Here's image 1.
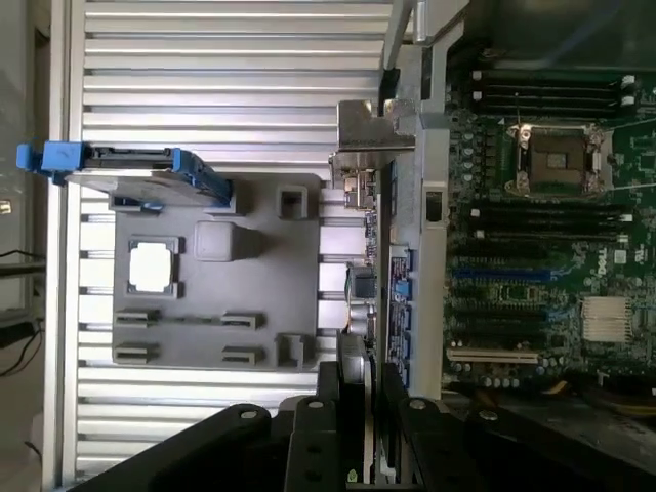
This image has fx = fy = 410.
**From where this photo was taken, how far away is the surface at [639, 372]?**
about 399 mm

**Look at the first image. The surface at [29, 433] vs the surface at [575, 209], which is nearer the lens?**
the surface at [575, 209]

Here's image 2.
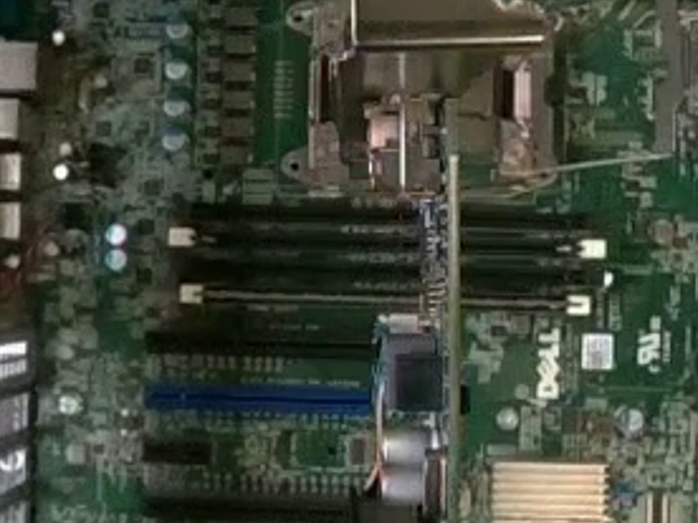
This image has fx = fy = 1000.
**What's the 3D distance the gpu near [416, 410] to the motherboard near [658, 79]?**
about 264 mm

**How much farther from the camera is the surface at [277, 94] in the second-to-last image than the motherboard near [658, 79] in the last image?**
63 mm

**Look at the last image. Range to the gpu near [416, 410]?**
about 145 mm

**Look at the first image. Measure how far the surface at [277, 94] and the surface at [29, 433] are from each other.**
about 1520 mm

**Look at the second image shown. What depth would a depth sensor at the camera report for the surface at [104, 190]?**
about 374 mm

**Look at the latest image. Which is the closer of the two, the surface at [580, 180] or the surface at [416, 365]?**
the surface at [416, 365]

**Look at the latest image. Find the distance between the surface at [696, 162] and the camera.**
about 370 mm

